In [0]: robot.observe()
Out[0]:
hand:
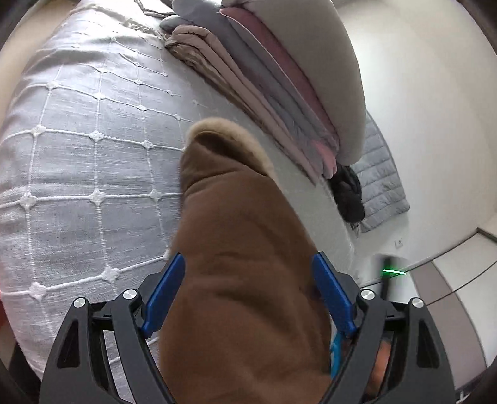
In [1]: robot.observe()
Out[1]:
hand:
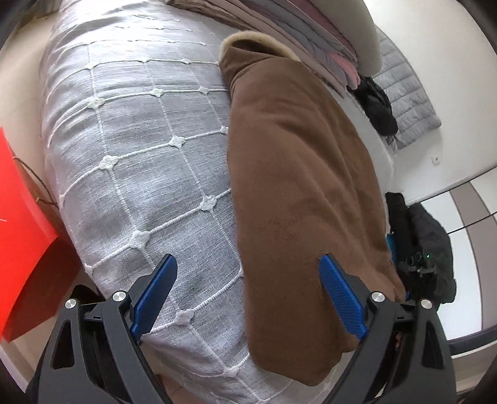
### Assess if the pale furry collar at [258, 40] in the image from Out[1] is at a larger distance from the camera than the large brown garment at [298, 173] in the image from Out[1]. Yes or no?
yes

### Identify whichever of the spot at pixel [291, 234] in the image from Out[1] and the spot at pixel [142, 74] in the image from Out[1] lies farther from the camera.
the spot at pixel [142, 74] in the image from Out[1]

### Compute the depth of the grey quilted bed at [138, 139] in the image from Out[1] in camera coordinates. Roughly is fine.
approximately 166 millimeters

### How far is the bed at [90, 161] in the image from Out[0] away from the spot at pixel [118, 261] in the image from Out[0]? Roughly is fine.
approximately 109 millimeters

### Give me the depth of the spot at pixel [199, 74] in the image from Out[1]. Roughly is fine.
approximately 255 millimeters

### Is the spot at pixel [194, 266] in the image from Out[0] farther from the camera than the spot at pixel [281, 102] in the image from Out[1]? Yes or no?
no

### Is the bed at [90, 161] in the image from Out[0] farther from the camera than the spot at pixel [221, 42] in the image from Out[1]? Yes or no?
no

